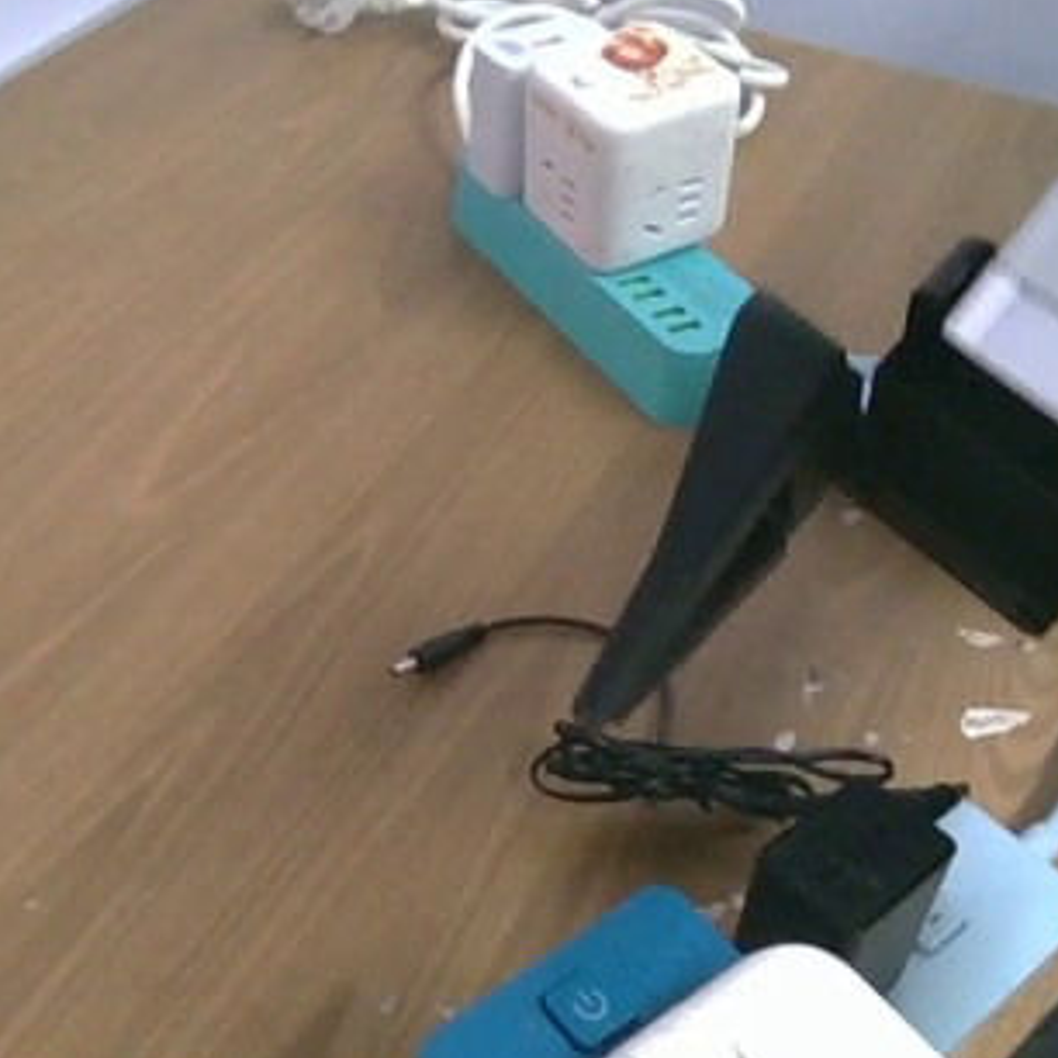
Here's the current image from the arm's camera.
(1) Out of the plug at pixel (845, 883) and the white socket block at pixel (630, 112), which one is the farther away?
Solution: white socket block
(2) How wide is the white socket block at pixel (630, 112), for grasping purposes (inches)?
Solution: 2.8
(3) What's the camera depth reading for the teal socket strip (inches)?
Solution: 18.1
